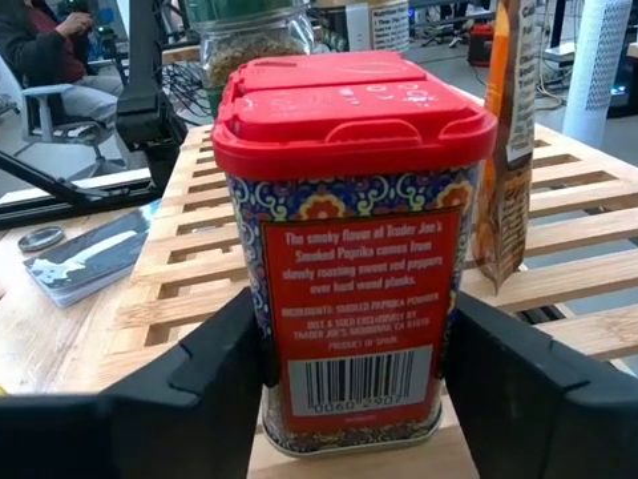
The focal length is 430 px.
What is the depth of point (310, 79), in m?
0.09
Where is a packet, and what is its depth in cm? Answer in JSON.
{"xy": [513, 73], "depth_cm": 11.5}
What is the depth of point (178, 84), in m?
2.28
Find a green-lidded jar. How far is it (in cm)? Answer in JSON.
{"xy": [253, 28], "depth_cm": 15.5}
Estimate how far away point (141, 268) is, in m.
0.20
